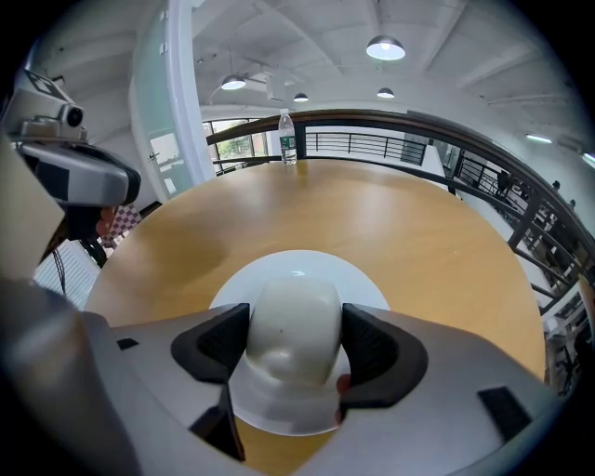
[request] Give me the range from the camera to the white rounded cup seen at [296, 328].
[reply] ~0.066 m
[request] Give me the range from the camera to point [342, 241].
[reply] ~0.182 m
[request] Give me the range from the camera to the white saucer seen at [369, 283].
[reply] ~0.119 m
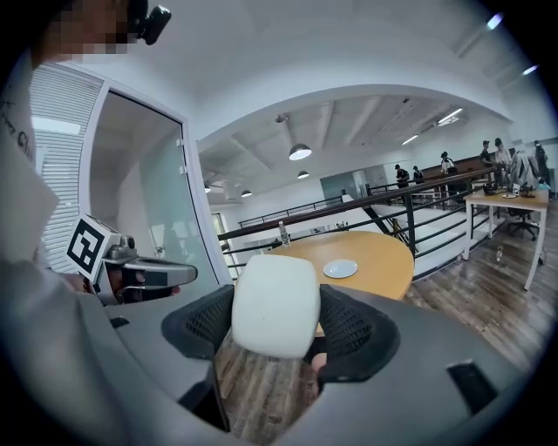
[request] Give me the range from the camera to point [303, 118].
[reply] ~3.412 m
[request] Give me the range from the camera to point [235, 104].
[reply] ~1.123 m
[request] Give me the range from the camera to point [338, 219].
[reply] ~6.222 m
